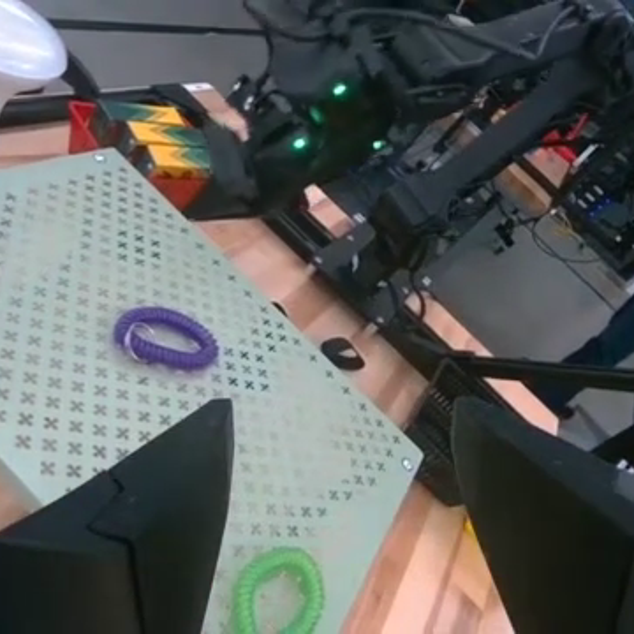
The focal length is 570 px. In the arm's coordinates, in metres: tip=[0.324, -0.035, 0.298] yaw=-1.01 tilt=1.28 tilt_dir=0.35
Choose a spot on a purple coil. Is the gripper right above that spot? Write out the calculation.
Purple coil: at (143, 317)
Spot straight below the gripper: below the image
Gap right in the image ≈ -0.013 m
Gap up in the image ≈ 0.177 m
Image right, in the arm's axes = (cos(yaw), sin(yaw)) = (cos(-1.01), sin(-1.01)) = (0.532, -0.847)
Image up, in the arm's axes = (-sin(yaw), cos(yaw)) = (0.847, 0.532)
Move = gap right · image right + gap up · image up = -0.013 · (0.532, -0.847) + 0.177 · (0.847, 0.532) = (0.143, 0.105) m
New position = tip + move = (0.324, -0.035) + (0.143, 0.105) = (0.467, 0.070) m
Distance to move = √(0.143² + 0.105²) = 0.177 m
Lined up (within 0.02 m)? 0.177 ≥ 0.02, so no
